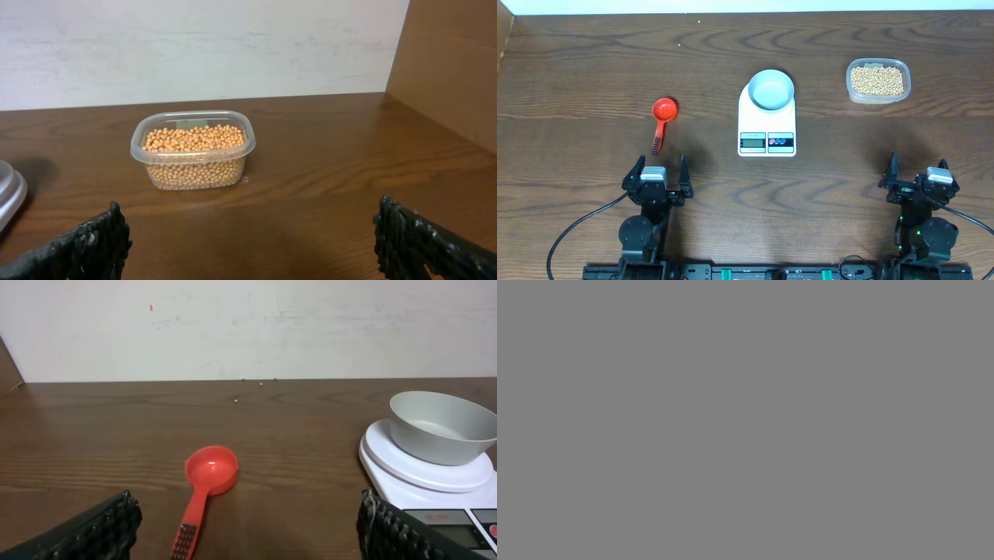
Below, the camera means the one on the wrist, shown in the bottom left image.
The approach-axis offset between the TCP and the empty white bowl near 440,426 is 24.3 centimeters.
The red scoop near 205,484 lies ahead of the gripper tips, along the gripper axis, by 17.2 centimeters.
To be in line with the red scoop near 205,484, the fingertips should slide 5.6 centimeters to the left.
